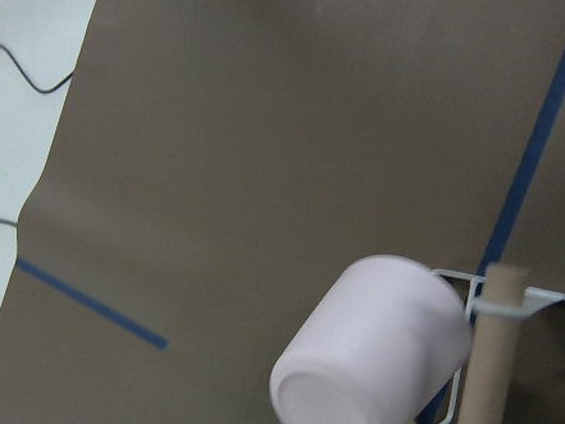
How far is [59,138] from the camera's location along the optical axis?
54.8 centimetres

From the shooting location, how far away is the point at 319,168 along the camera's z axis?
42.8 centimetres

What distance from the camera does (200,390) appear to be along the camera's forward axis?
1.488 ft

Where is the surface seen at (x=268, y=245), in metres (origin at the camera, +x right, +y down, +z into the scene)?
(-0.010, 0.025, 0.440)

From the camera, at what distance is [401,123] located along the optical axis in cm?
40.4

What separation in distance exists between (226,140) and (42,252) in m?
0.212

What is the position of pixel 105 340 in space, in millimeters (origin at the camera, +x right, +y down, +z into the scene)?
(-149, 108, 500)

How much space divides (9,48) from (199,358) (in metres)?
0.508

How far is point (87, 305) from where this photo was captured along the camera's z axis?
51.3 centimetres

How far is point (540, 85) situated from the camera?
0.367 metres

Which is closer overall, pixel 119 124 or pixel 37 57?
pixel 119 124

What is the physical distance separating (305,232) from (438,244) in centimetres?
9.5

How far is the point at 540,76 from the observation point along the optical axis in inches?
14.49

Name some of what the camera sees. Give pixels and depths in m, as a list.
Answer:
- pink cup (367, 359): 0.237 m

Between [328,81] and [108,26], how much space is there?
0.733ft

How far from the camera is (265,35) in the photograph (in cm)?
46.0

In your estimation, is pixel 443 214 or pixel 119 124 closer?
pixel 443 214

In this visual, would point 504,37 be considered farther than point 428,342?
Yes
